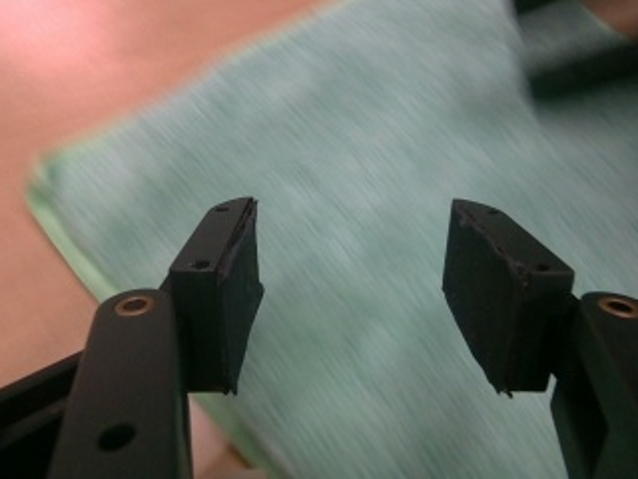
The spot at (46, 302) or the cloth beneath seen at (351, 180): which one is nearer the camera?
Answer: The spot at (46, 302)
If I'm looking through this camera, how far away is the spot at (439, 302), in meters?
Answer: 0.135 m
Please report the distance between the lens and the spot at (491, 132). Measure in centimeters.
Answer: 17.2 cm
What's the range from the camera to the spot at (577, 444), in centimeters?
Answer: 6.6 cm
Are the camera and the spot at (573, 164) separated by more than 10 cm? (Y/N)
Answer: Y
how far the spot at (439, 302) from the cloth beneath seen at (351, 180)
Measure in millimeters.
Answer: 51 mm
